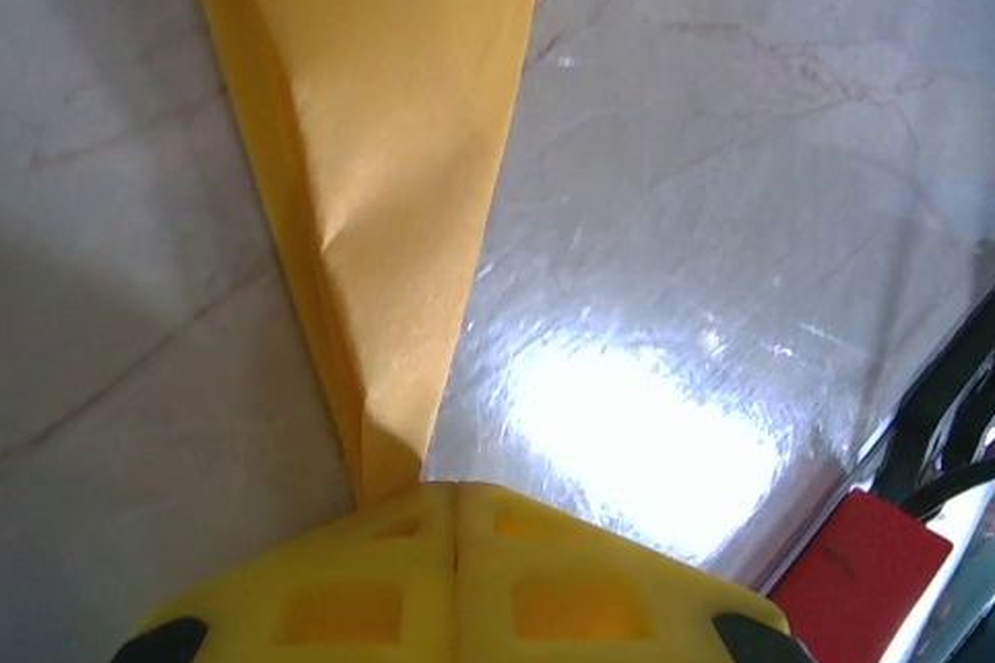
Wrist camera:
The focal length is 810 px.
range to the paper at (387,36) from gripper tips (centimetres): 5.9
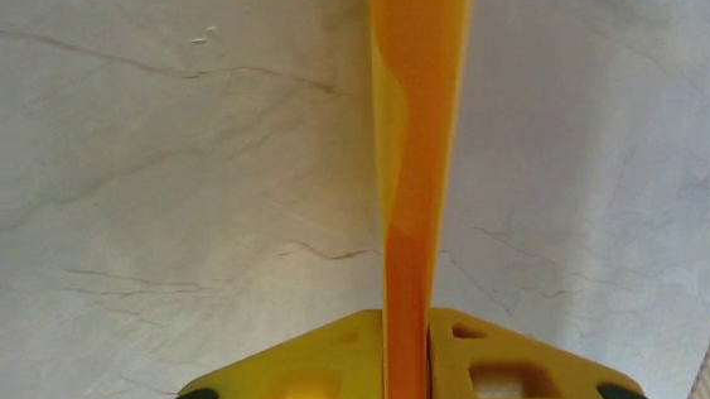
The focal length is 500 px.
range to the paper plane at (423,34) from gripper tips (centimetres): 9.4
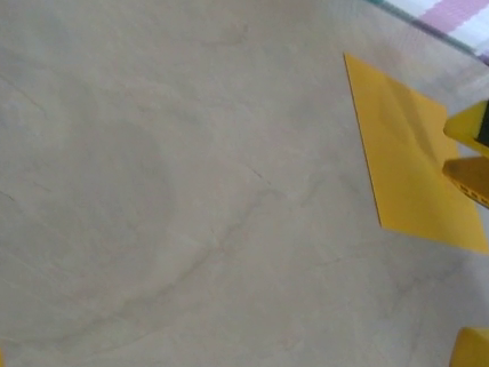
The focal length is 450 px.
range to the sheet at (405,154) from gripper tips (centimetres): 41.0
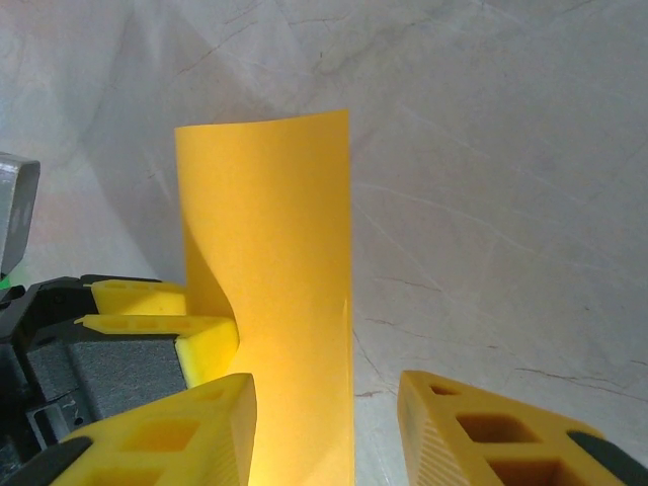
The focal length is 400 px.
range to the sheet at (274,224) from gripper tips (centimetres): 9.2
